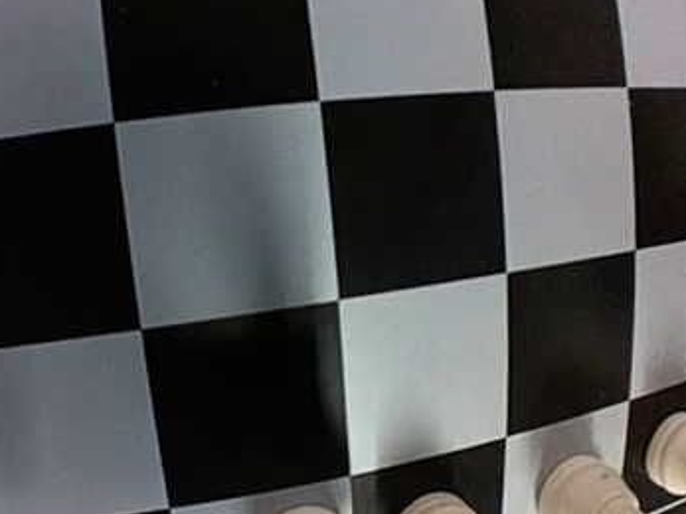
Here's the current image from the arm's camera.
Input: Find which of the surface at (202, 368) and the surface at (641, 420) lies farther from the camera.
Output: surface at (641, 420)
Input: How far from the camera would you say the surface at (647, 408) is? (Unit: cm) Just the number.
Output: 13.5
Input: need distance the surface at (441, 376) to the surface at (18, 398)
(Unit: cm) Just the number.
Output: 7.1
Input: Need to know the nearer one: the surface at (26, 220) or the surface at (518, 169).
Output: surface at (26, 220)
